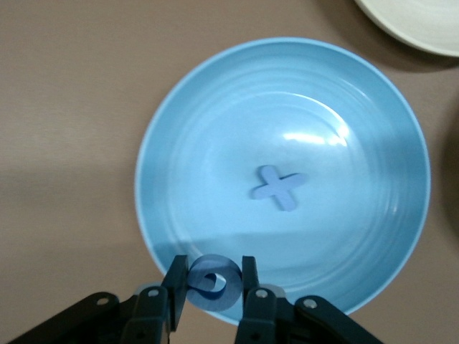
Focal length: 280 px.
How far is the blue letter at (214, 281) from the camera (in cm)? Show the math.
Physical span ≈ 3.0 cm
Edges: (214, 254), (214, 311)
Apparent span = 311 - 254 = 57 px
Depth = focal length × physical span / apparent span = 280 × 3.0 / 57 = 14.7 cm
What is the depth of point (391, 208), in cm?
20.2
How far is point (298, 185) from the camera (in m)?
0.204
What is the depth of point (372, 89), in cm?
18.6
